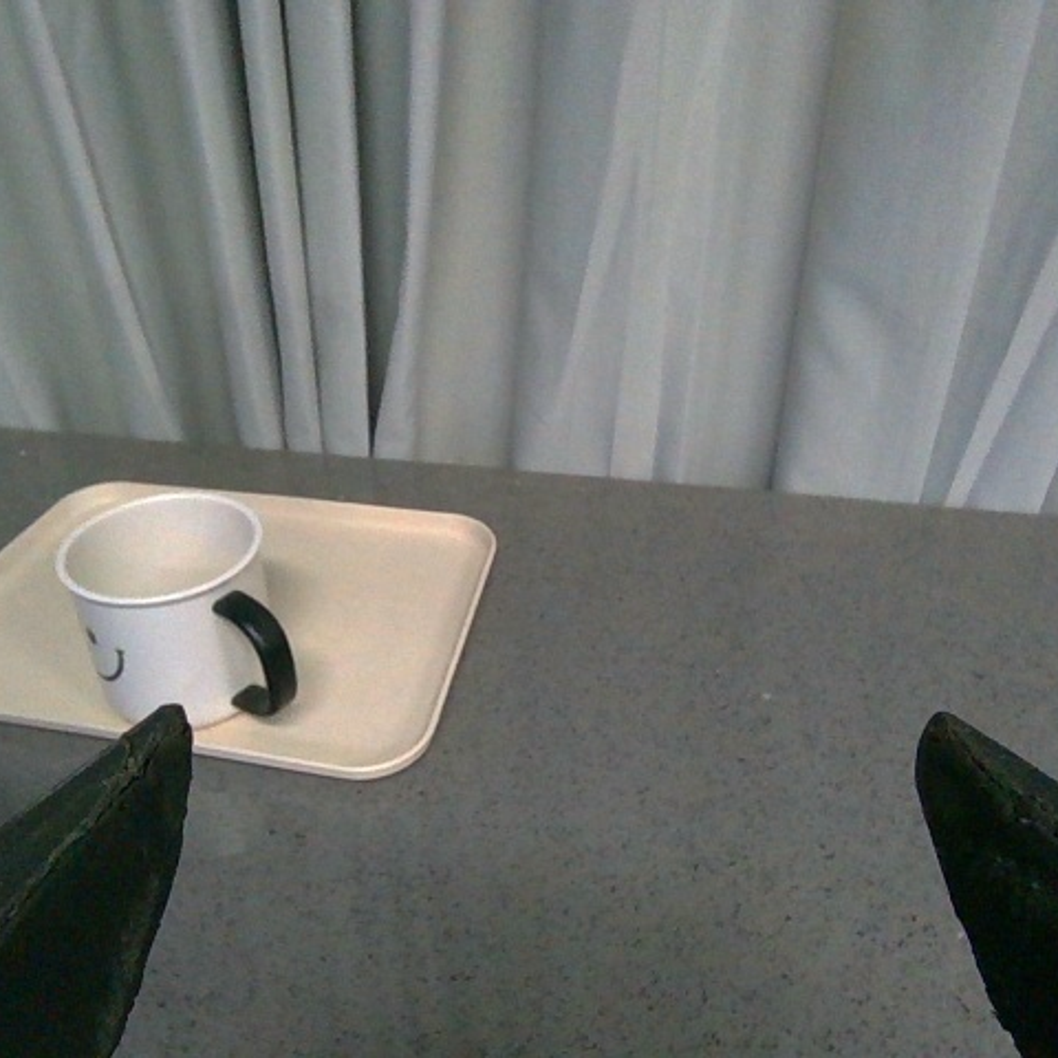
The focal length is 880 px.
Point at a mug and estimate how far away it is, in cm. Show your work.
Pixel: (162, 574)
Endpoints: (147, 499), (202, 726)
Apparent span = √((202 - 147)² + (726 - 499)²) = 234 px
Actual span ≈ 11.8 cm
Depth = focal length × actual span / apparent span = 880 × 11.8 / 234 = 44.4 cm
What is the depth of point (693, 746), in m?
0.42
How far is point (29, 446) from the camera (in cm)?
72.2
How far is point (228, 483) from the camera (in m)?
0.66
